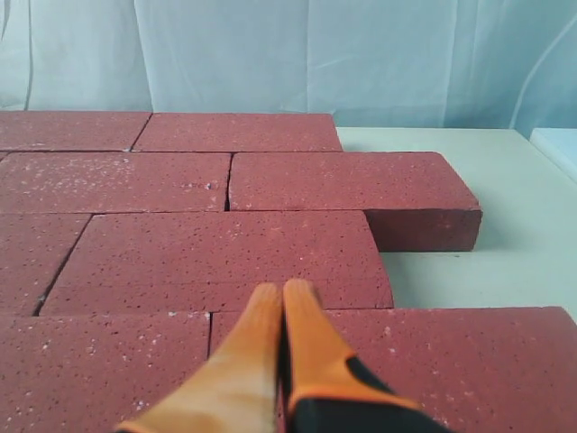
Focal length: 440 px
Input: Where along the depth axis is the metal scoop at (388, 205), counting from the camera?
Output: This image doesn't seem to have a metal scoop in it.
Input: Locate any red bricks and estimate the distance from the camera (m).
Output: (216, 257), 0.341 meters
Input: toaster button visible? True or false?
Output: false
